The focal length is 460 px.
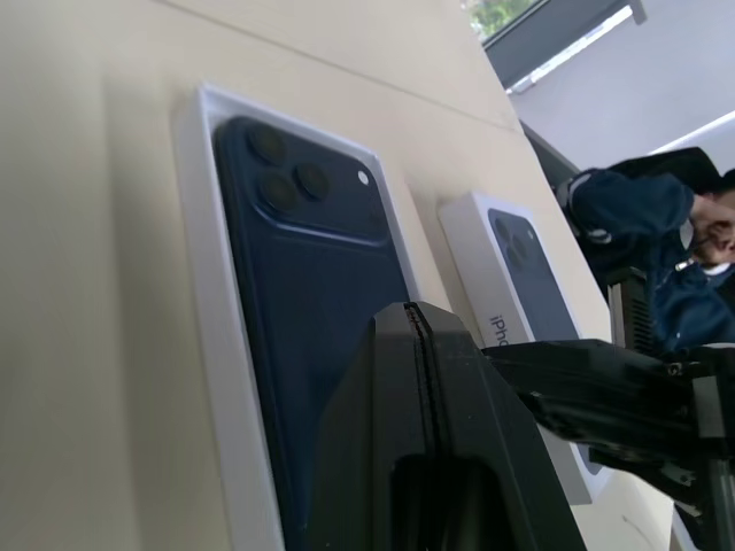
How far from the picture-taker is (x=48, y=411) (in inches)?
3.86

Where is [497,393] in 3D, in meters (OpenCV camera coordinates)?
(0.020, 0.017, 0.068)

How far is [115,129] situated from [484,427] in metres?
0.134

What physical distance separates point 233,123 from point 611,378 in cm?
15.2

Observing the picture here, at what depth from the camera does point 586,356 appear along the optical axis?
5.89 inches

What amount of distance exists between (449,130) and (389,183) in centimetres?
12.8

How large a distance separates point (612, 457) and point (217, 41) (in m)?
0.221

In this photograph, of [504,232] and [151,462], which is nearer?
[151,462]

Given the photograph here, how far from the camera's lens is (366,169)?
0.204 m

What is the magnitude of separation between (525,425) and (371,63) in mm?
276

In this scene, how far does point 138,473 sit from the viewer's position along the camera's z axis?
10.6 cm

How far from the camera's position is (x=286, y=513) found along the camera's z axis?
110 millimetres

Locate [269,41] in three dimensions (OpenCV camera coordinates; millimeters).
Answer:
(-47, -113, 213)

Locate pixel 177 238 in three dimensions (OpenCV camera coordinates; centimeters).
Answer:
(-5.7, -1.2, 13.6)

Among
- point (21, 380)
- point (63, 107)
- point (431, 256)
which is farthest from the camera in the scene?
point (431, 256)

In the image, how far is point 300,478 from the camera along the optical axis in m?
0.115

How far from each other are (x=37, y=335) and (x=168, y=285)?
3.4 cm

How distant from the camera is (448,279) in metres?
0.257

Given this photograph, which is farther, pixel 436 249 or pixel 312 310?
pixel 436 249

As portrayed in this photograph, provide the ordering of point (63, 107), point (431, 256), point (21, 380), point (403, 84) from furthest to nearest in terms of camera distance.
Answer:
point (403, 84), point (431, 256), point (63, 107), point (21, 380)

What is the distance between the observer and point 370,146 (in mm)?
248

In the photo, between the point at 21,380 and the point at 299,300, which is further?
the point at 299,300

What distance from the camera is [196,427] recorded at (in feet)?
0.387
